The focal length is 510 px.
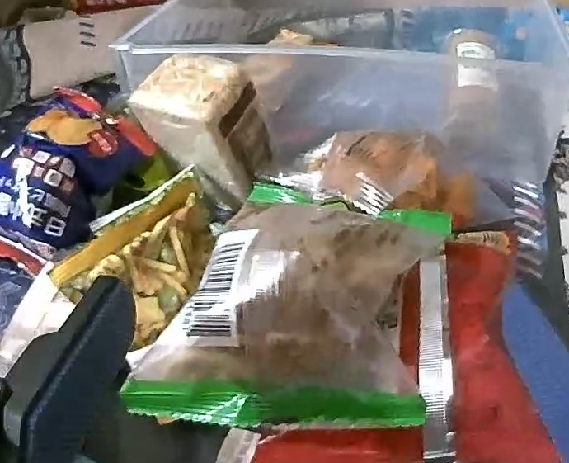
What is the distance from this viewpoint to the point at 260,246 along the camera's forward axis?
0.136 metres

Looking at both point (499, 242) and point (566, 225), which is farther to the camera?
point (566, 225)

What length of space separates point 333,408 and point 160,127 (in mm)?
159

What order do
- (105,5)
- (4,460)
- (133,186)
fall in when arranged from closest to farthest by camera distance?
(4,460) → (133,186) → (105,5)

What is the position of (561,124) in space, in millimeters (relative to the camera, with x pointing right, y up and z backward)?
(139, 50, -225)

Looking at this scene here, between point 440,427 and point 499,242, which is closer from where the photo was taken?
point 440,427

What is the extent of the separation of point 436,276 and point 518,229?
3.25 inches

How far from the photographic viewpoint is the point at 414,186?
0.193m

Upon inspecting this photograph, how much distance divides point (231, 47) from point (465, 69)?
11.9 centimetres

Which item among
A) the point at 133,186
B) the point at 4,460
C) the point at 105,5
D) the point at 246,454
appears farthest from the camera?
the point at 105,5

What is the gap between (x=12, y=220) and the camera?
22.3cm

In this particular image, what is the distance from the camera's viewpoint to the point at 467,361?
143mm

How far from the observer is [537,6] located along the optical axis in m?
0.290

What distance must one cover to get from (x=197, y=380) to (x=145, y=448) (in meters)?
0.060

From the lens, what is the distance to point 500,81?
217 millimetres

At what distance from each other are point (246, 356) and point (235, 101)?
0.421ft

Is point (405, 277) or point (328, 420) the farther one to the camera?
point (405, 277)

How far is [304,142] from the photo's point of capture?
281mm

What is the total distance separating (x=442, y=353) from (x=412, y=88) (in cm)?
13.9

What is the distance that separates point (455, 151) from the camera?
25.6 cm

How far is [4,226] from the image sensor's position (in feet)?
0.754

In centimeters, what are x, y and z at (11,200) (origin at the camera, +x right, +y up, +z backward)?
(-13.4, 1.1, -22.5)

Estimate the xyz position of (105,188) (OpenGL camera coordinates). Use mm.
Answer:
(-89, 19, -242)
